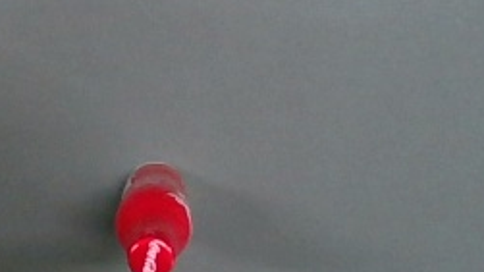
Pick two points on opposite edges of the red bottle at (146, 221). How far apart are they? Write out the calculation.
Actual span ~ 5.0 cm
Edge pixels: (114, 221), (191, 221)
Span in the image = 191 - 114 = 77 px
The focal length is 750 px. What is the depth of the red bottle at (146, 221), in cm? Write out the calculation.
Distance from the camera = focal length * actual span / span in the image = 750 * 5.0 / 77 = 48.7 cm
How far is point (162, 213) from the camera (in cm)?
47.4
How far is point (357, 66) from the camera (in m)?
0.599
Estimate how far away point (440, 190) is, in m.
0.608
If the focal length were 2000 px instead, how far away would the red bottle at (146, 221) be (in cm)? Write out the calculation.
Distance from the camera = focal length * actual span / span in the image = 2000 * 5.0 / 77 = 129.9 cm
